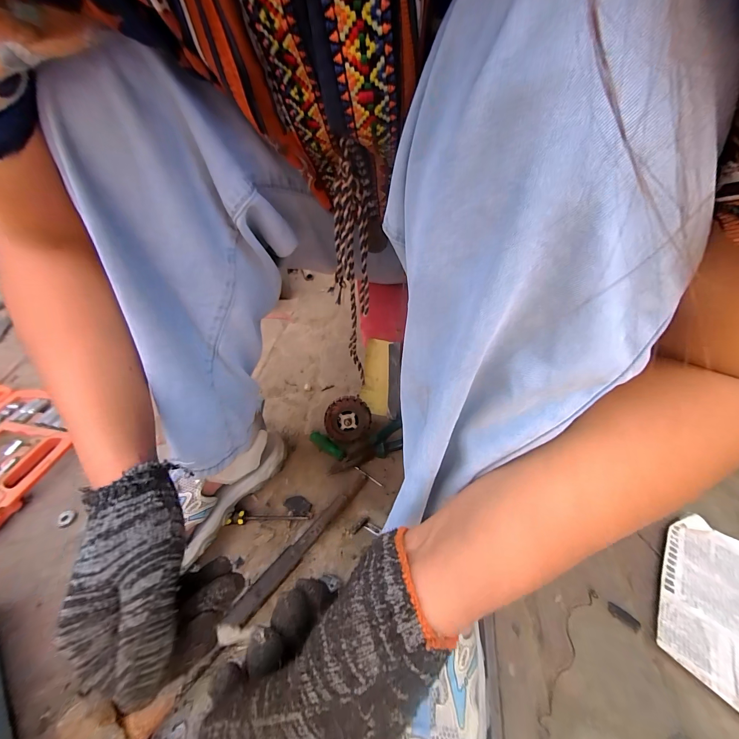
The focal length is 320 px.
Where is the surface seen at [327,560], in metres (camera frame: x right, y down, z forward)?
(-0.055, 0.248, 0.412)

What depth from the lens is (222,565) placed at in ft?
0.790

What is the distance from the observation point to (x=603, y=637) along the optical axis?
34.8 centimetres

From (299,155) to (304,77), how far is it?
2.49 inches

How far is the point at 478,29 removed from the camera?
0.350 feet

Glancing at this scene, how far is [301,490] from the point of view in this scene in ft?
1.575

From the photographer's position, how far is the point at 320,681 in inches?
5.06

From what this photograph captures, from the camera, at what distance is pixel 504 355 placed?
0.155 metres

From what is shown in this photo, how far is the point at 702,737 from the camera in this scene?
0.967 feet

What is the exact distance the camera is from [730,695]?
30.3 centimetres

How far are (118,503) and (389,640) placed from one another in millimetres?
188

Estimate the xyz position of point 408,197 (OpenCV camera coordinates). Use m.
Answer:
(0.021, -0.092, 0.169)

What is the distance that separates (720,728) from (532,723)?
0.174m

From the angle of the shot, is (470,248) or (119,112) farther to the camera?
(119,112)

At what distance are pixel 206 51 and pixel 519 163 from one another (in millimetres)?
165

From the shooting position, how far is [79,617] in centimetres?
17.6

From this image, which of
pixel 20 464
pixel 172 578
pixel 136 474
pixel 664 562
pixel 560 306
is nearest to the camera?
pixel 560 306

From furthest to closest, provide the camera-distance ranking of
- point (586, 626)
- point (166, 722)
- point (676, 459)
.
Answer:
point (586, 626) → point (166, 722) → point (676, 459)

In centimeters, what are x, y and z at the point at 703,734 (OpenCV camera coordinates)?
(31.2, 34.1, 29.6)

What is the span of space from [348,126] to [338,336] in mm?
592

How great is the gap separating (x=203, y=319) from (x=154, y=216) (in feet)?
0.280

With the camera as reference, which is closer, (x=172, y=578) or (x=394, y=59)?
(x=394, y=59)

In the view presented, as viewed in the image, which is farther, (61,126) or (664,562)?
(664,562)
